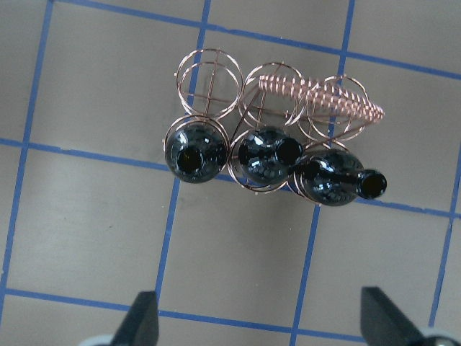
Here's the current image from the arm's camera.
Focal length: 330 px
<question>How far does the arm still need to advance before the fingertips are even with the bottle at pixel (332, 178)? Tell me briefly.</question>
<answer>Looks like 22.3 centimetres.</answer>
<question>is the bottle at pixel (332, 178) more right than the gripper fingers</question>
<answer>yes</answer>
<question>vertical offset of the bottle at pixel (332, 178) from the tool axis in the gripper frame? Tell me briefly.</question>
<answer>Roughly 3.2 centimetres up.</answer>
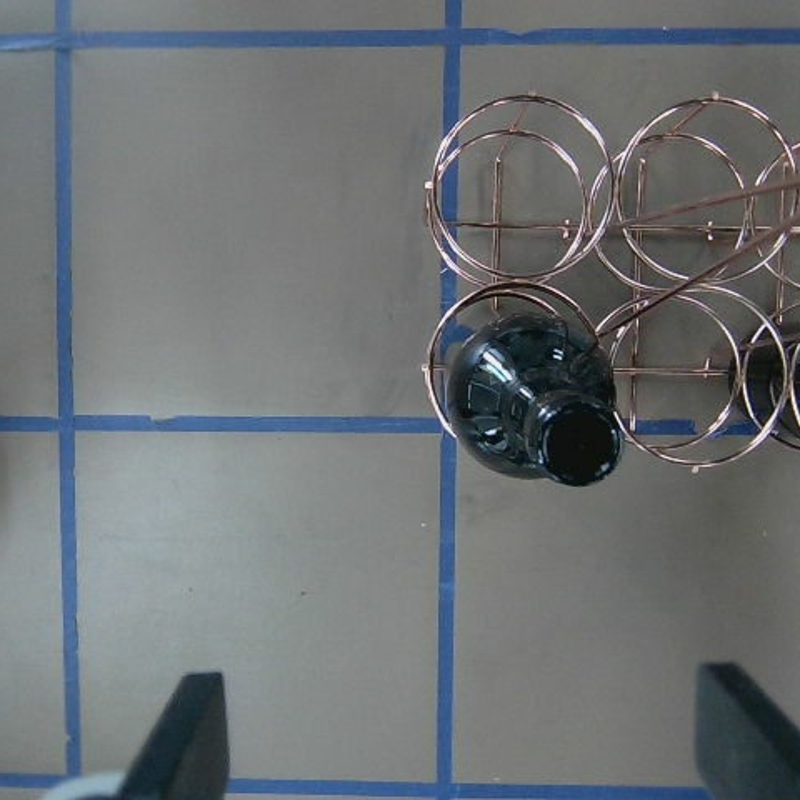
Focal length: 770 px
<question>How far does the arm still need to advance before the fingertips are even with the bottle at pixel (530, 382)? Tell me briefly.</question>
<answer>Looks like 13.6 centimetres.</answer>
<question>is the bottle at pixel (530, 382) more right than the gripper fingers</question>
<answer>yes</answer>
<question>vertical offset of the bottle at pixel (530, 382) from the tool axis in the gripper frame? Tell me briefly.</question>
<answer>Roughly 5.3 centimetres up.</answer>
